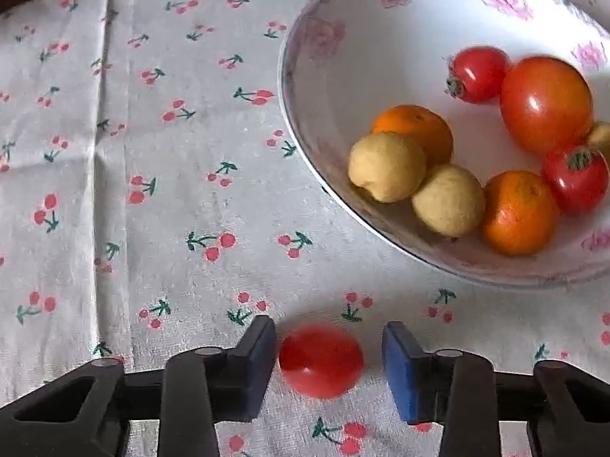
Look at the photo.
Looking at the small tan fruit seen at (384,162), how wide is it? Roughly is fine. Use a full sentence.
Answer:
From the image, the width of the small tan fruit seen at (384,162) is estimated at 3 cm.
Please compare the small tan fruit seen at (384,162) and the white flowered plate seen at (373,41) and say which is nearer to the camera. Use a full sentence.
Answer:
Between the small tan fruit seen at (384,162) and the white flowered plate seen at (373,41), the one closer to the camera is the small tan fruit.
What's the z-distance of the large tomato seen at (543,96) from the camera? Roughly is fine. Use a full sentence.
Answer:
The large tomato seen at (543,96) is at a depth of 18 cm.
